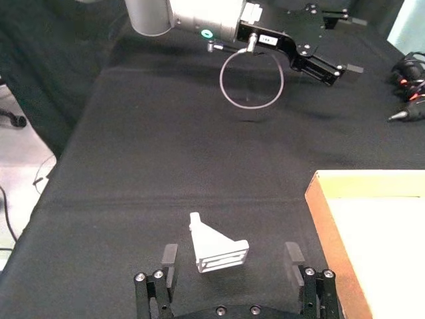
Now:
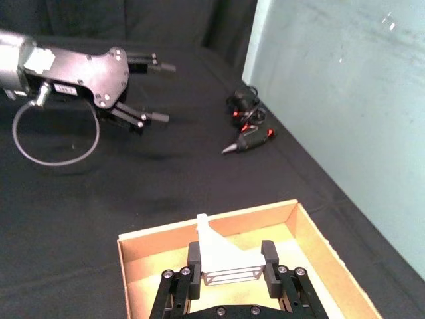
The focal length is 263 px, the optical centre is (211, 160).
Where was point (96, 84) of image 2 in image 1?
[297, 34]
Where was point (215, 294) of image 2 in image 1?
[402, 246]
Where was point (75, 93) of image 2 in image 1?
[275, 43]
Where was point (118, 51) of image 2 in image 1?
[313, 6]
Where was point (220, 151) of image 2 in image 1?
[386, 118]
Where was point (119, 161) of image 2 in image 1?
[287, 116]
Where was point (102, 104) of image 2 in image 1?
[303, 52]
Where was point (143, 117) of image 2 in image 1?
[339, 67]
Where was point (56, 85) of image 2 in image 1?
[261, 35]
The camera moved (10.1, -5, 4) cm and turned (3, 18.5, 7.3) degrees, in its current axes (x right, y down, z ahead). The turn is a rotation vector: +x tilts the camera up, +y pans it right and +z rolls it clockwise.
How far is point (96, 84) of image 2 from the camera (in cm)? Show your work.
Match in image 1: (297, 34)
Lens distortion: small
With the camera's turn undone = (297, 34) rotated by (-3, -18.5, -7.3) degrees = (194, 51)
Parallax in x = 194 - 96 = 98 px
Pixels from centre = 194 - 211 = -17 px
Depth = (focal length * move right - pixels from centre * move ahead) / parallax = (263 * 10.1 - (-17) * 4) / 98 = (2656.3 - (-68)) / 98 = 2724.3 / 98 = 27.8 cm
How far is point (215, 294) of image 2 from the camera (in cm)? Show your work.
Match in image 1: (402, 246)
Lens distortion: small
With the camera's turn undone = (402, 246) rotated by (-3, -18.5, -7.3) degrees = (304, 230)
Parallax in x = 304 - 215 = 89 px
Pixels from centre = 304 - 211 = 93 px
Depth = (focal length * move right - pixels from centre * move ahead) / parallax = (263 * 10.1 - 93 * 4) / 89 = (2656.3 - 372) / 89 = 2284.3 / 89 = 25.7 cm
